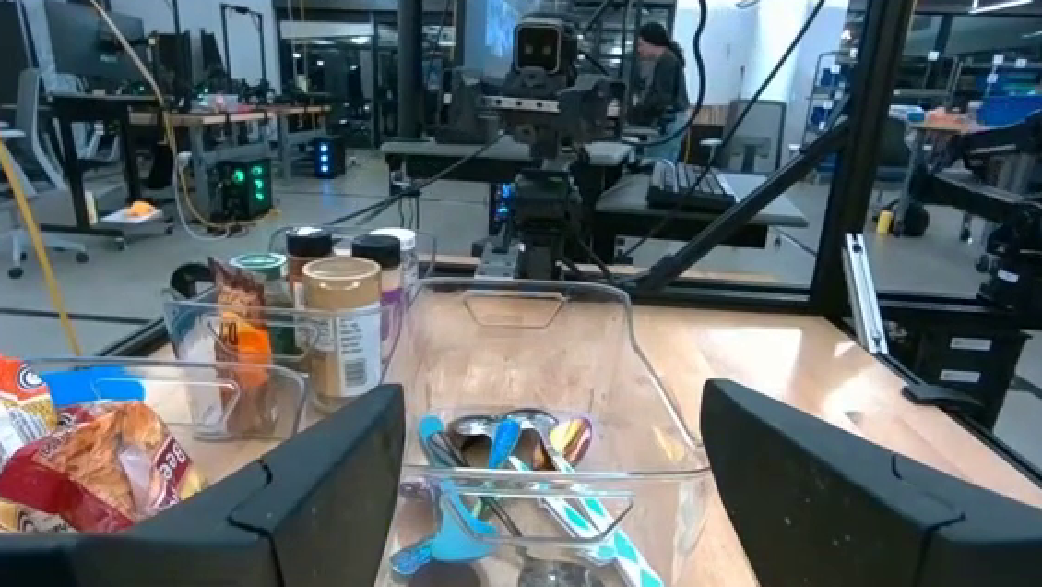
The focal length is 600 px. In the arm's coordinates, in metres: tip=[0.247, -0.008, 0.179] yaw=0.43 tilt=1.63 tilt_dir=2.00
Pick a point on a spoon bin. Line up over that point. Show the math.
Spoon bin: pixel (533, 418)
Spot straight below the gripper: below the image
Gap right in the image ≈ 0.026 m
Gap up in the image ≈ 0.295 m
Image right, in the arm's axes = (cos(yaw), sin(yaw)) = (cos(0.43), sin(0.43)) = (0.909, 0.417)
Image up, in the arm's axes = (-sin(yaw), cos(yaw)) = (-0.417, 0.909)
Move = gap right × image right + gap up × image up = 0.026 × (0.909, 0.417) + 0.295 × (-0.417, 0.909) = (-0.099, 0.279) m
Goal = tip + move = (0.247, -0.008) + (-0.099, 0.279) = (0.148, 0.271) m
Distance to move = √((-0.099)² + 0.279²) = 0.296 m
Lined up before moving (within 0.02 m)? 0.296 ≥ 0.02, so no
